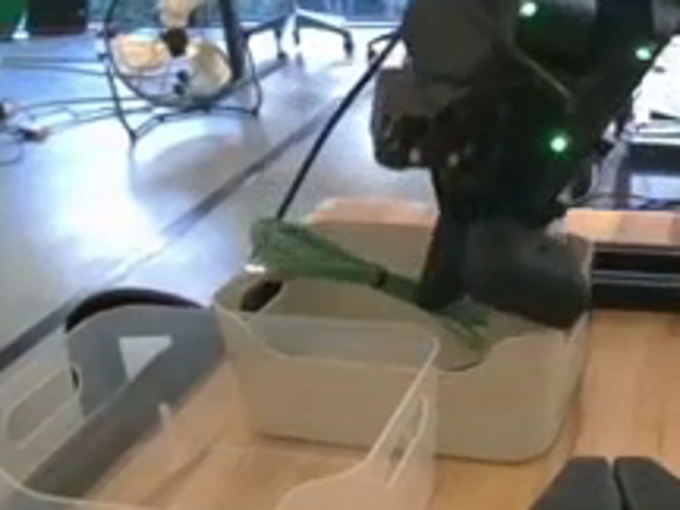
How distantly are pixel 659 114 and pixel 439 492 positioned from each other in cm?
271.7

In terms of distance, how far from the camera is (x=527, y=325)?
52.5 centimetres

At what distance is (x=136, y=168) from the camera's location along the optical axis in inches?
152.69

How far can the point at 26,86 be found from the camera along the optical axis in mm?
4730

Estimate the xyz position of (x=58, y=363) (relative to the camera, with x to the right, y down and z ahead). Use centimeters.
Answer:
(-14.9, 6.0, 58.6)

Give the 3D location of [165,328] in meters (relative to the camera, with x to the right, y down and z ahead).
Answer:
(-0.101, 0.045, 0.637)

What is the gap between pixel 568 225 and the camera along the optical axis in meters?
0.81

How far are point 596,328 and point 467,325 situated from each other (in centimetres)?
17.6

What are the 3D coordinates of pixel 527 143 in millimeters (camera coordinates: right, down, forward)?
(87, -51, 468)

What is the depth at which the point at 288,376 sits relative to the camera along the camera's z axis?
0.56 m

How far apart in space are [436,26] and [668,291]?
309 mm

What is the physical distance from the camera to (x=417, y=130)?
0.49 metres

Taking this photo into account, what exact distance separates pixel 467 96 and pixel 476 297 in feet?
0.31

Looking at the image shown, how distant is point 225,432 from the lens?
0.60 m

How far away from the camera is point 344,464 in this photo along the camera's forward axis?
55.0cm

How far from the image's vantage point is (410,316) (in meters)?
0.62
